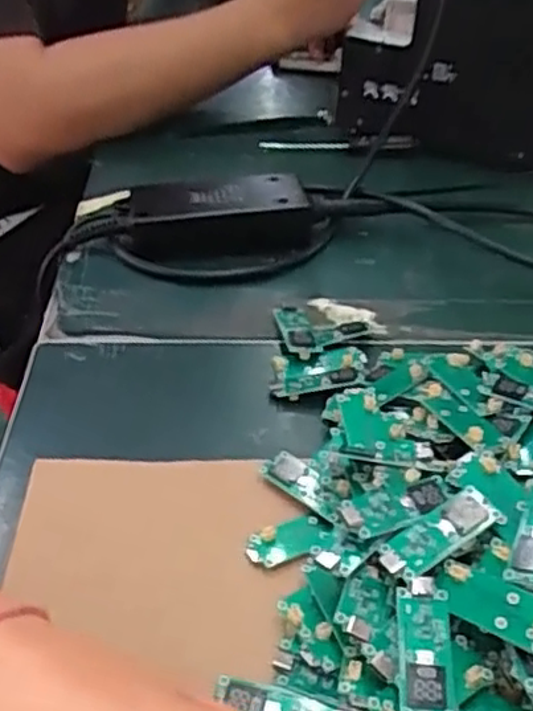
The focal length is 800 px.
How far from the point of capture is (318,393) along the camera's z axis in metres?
0.412

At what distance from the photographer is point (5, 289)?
0.799 metres

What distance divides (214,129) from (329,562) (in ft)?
1.487

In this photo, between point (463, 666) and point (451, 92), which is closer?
point (463, 666)

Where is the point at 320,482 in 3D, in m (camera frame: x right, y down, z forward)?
(0.025, 0.058, 0.360)

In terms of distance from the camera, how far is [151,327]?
46.1 cm

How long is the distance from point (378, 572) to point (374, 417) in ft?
0.287

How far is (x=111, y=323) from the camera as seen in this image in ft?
1.514

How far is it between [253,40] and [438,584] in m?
0.505

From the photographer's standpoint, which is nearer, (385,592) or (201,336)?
(385,592)

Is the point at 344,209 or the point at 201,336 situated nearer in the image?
the point at 201,336

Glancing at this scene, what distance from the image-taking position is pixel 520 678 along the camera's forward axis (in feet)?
0.894

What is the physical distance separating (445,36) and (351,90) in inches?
3.34

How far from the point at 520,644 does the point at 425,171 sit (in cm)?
41.5

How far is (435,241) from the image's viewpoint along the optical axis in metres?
0.525

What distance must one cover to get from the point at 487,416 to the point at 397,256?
0.184m

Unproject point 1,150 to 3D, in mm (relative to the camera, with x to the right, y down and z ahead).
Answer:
(-199, -154, 613)

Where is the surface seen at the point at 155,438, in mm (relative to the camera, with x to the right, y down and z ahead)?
(-61, 46, 436)

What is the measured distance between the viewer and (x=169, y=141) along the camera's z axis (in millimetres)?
618

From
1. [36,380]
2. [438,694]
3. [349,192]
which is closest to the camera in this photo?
[438,694]

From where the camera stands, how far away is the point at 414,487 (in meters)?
0.323

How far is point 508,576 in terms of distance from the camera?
0.944 ft

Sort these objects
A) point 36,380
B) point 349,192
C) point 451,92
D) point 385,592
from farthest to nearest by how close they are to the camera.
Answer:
1. point 451,92
2. point 349,192
3. point 36,380
4. point 385,592
